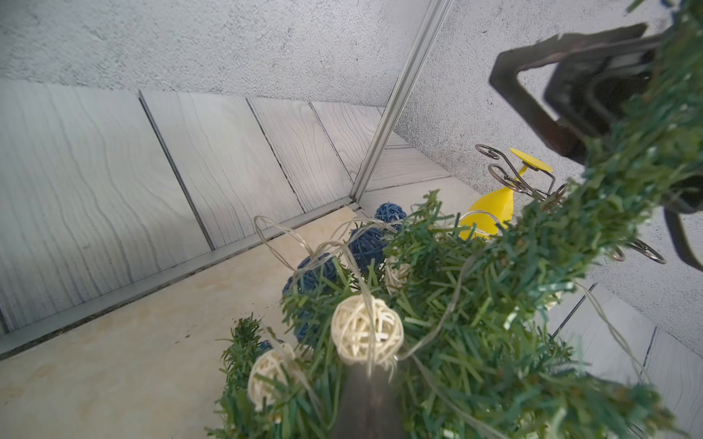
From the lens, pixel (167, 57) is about 254 mm away.
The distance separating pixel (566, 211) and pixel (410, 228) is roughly 61 mm.
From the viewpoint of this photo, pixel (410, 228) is 125 mm away.
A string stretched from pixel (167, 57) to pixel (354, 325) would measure 326 mm.
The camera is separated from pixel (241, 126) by 357 mm.
